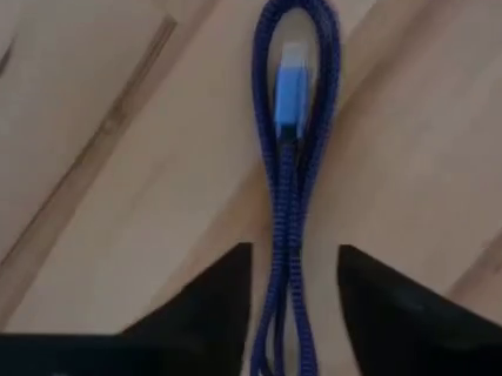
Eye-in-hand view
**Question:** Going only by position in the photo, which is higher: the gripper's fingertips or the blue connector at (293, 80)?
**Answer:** The blue connector at (293, 80).

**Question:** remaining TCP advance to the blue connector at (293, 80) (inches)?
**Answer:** 1.2in.

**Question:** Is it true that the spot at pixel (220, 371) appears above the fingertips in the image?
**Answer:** No.

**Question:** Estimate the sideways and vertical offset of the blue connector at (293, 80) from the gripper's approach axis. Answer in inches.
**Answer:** Left: 0.1in / up: 2.0in.

